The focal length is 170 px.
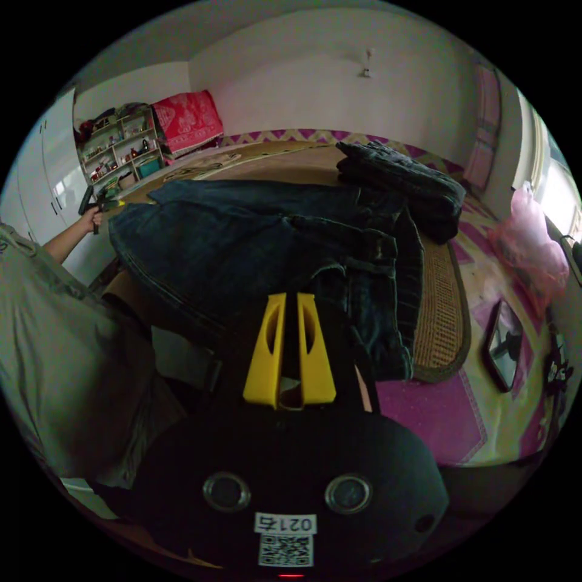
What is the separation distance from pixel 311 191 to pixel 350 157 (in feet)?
0.61

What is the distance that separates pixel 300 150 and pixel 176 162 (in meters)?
2.03

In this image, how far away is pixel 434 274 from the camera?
28.1 centimetres

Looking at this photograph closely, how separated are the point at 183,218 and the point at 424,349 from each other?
1.883 ft

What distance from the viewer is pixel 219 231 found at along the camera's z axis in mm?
322

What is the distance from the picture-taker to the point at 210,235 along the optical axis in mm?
319

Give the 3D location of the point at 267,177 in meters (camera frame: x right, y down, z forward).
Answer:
(-0.105, -0.492, 0.621)

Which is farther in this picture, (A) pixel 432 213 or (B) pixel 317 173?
(B) pixel 317 173

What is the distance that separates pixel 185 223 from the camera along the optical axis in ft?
1.18

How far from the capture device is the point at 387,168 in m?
0.35

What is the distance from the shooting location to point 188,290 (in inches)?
9.41

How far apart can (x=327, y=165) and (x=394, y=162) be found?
495mm

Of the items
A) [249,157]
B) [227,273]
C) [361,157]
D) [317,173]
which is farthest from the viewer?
[249,157]

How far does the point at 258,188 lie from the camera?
507 millimetres

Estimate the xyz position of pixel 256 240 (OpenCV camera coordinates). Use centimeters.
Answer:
(-6.1, -9.5, 28.5)

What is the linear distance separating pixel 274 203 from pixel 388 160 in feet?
1.15

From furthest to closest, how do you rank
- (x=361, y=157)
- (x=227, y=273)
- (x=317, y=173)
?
(x=317, y=173), (x=361, y=157), (x=227, y=273)

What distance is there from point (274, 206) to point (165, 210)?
1.221ft

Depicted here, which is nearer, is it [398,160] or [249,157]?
[398,160]

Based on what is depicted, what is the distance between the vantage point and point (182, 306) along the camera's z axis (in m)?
0.22

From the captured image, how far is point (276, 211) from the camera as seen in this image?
0.37 meters

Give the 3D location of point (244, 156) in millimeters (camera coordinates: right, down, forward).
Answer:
(-376, -1089, 1059)

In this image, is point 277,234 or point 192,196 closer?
point 277,234
